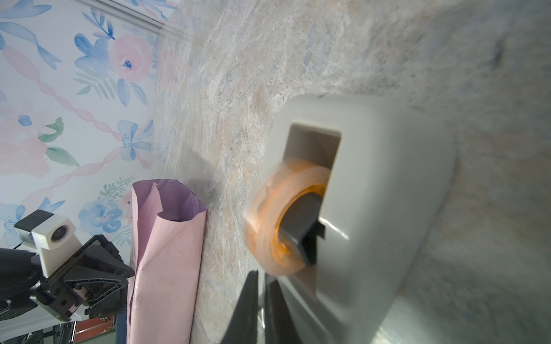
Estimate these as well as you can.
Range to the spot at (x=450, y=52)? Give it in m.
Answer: 0.075 meters from the camera.
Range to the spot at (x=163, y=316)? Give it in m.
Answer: 0.263 meters from the camera.
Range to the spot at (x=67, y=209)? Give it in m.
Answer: 0.688 meters from the camera.
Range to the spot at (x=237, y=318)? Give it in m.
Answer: 0.065 meters from the camera.
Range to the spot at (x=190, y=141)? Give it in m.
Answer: 0.338 meters from the camera.
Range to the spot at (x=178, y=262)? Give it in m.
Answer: 0.254 meters from the camera.
